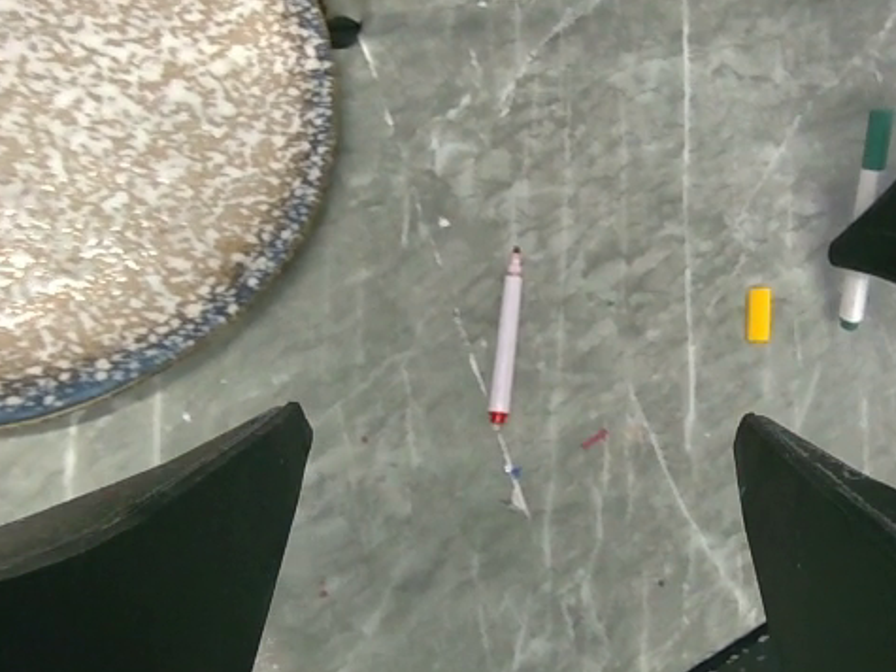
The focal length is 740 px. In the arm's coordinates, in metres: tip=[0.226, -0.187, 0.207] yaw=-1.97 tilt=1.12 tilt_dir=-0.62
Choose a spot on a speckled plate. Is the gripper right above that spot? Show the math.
Speckled plate: pixel (144, 91)
Where the gripper would land: (352, 455)
Error right in the image ~ -0.097 m
Error up in the image ~ 0.146 m
Image right, in the arm's axes = (cos(yaw), sin(yaw)) = (cos(-1.97), sin(-1.97)) = (-0.389, -0.921)
Image up, in the arm's axes = (-sin(yaw), cos(yaw)) = (0.921, -0.389)
Move = error right * image right + error up * image up = -0.097 * (-0.389, -0.921) + 0.146 * (0.921, -0.389) = (0.172, 0.033) m
Goal = tip + move = (0.226, -0.187) + (0.172, 0.033) = (0.398, -0.154) m
Length of the move = sqrt(0.172**2 + 0.033**2) = 0.175 m
Lined up (within 0.02 m)? 0.175 >= 0.02, so no
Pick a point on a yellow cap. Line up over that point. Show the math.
Yellow cap: pixel (761, 297)
Where the gripper would land: (352, 455)
Error right in the image ~ 0.219 m
Error up in the image ~ 0.095 m
Image right, in the arm's axes = (cos(yaw), sin(yaw)) = (cos(-1.97), sin(-1.97)) = (-0.389, -0.921)
Image up, in the arm's axes = (-sin(yaw), cos(yaw)) = (0.921, -0.389)
Move = error right * image right + error up * image up = 0.219 * (-0.389, -0.921) + 0.095 * (0.921, -0.389) = (0.002, -0.239) m
Goal = tip + move = (0.226, -0.187) + (0.002, -0.239) = (0.228, -0.426) m
Length of the move = sqrt(0.002**2 + (-0.239)**2) = 0.239 m
Already lined up (within 0.02 m)? 0.239 >= 0.02, so no
